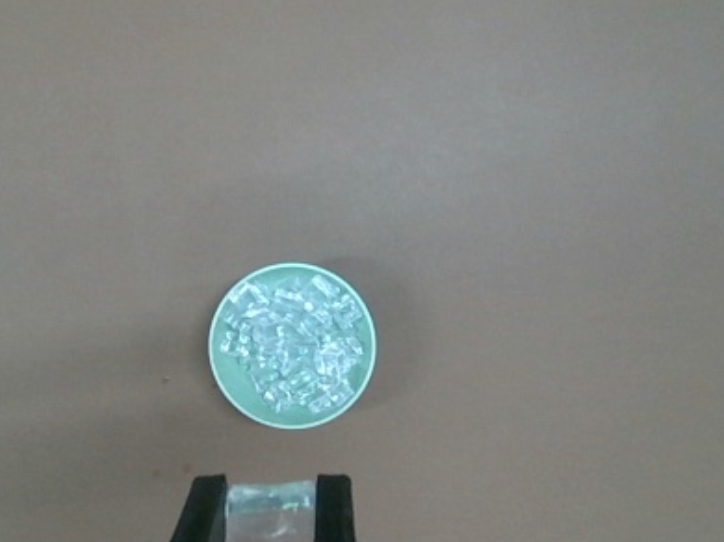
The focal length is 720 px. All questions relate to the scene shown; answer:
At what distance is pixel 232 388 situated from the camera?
58.6cm

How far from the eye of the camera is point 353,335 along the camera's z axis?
59.0cm

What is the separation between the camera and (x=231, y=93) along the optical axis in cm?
61.2

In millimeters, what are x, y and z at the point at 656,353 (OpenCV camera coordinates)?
(257, 72, 646)

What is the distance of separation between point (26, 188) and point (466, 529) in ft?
1.61

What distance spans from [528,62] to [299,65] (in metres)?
0.20

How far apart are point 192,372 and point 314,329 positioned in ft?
0.40

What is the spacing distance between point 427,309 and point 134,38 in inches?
13.63

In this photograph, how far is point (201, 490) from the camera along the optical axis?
14.9cm

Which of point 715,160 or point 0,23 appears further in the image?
point 715,160

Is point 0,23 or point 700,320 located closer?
point 0,23

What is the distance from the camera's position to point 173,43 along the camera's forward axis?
0.61 metres

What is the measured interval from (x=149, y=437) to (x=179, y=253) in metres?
0.17

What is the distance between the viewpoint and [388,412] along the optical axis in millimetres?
637

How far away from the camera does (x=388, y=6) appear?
614mm

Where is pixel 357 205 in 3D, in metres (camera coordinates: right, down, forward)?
(-0.005, -0.057, 0.624)

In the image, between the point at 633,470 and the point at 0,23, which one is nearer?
the point at 0,23

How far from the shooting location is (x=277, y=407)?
1.956 ft

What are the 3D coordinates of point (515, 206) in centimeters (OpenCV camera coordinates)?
(13.2, -5.6, 63.1)

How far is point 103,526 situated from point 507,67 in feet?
1.76

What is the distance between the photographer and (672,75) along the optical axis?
631mm
